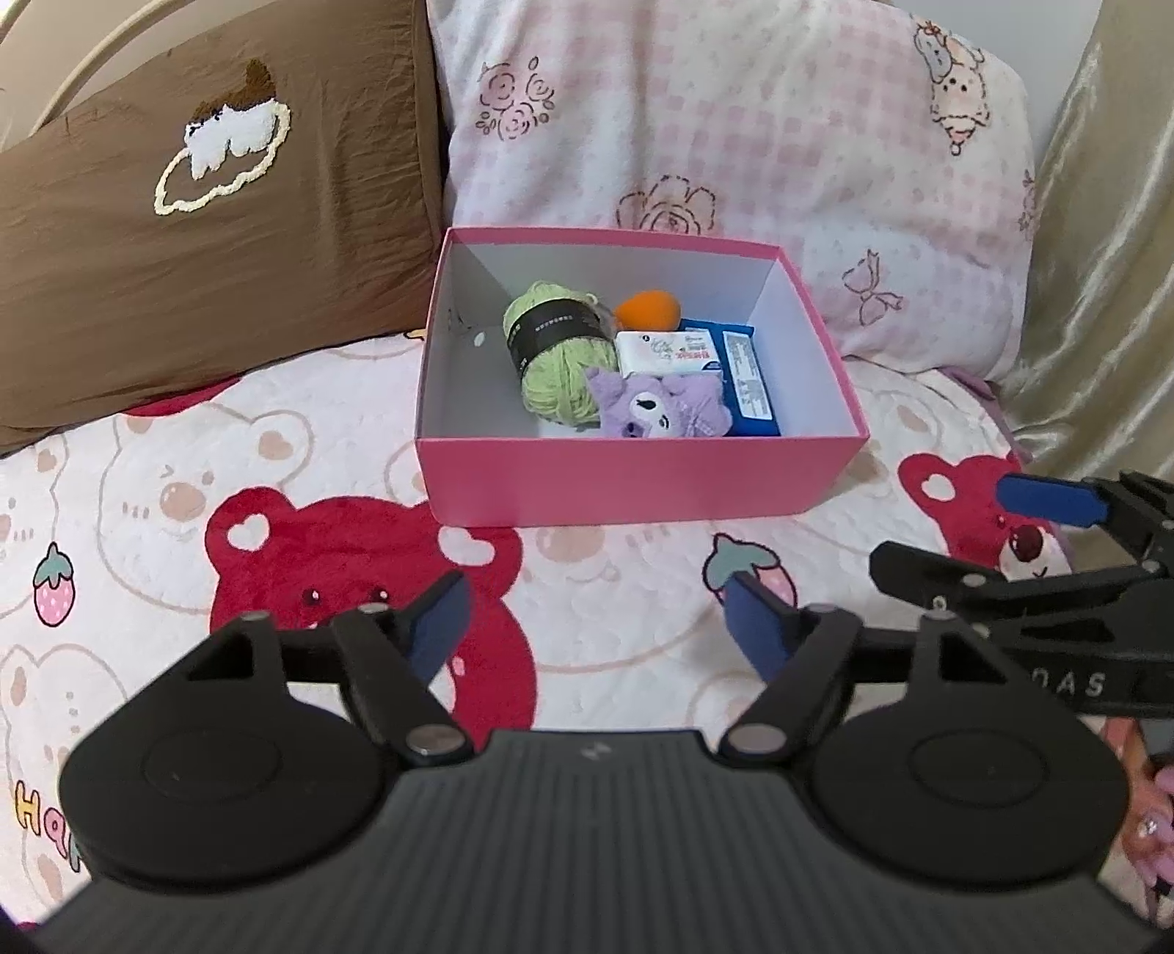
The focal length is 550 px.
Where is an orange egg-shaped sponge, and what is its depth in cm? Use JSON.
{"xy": [650, 310], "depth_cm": 43.4}
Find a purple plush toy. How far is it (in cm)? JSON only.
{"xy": [642, 405], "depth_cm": 38.7}
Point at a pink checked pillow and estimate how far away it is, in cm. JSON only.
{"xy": [850, 133], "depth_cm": 39.3}
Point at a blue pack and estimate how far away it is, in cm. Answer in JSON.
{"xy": [743, 389], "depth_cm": 45.5}
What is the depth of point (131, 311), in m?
0.350
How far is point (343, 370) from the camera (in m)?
0.438
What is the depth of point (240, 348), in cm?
40.4
